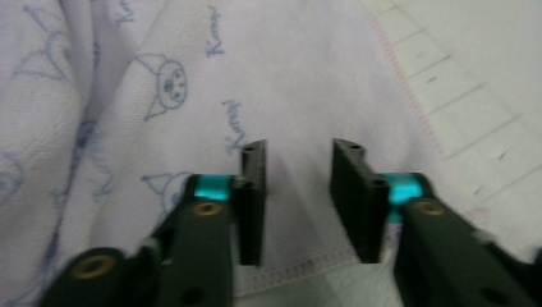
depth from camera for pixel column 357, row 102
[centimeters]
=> 11.2 centimeters
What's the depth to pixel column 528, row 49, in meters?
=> 0.129 meters
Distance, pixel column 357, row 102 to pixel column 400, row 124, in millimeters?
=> 25 millimeters
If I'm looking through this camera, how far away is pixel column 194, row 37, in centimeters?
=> 12.7 centimeters
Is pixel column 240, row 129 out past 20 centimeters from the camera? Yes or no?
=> no
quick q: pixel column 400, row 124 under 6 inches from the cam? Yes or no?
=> yes
